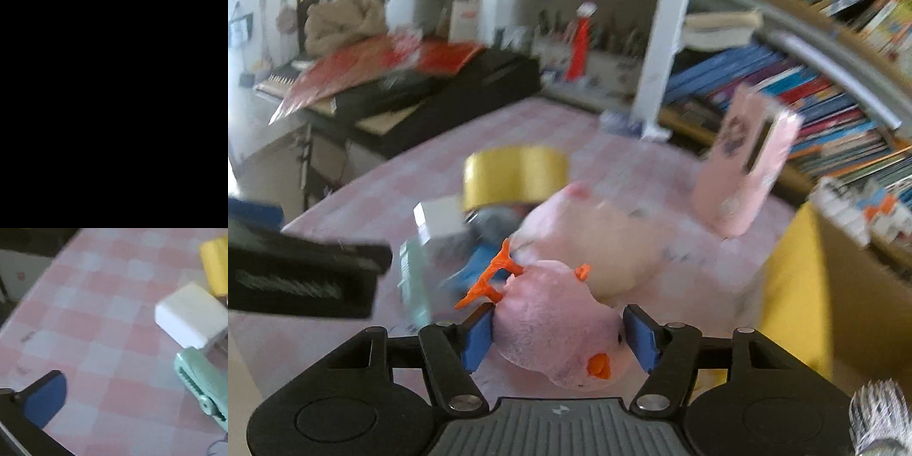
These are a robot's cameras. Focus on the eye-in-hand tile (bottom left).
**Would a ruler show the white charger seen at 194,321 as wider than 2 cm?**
yes

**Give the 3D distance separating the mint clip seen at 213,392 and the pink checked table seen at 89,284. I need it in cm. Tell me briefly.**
About 15.8 cm, straight-line.

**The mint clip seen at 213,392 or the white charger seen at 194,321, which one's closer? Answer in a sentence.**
The mint clip is in front.

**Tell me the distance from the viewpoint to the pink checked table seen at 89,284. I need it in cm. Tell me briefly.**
Roughly 29.0 cm from the viewpoint.

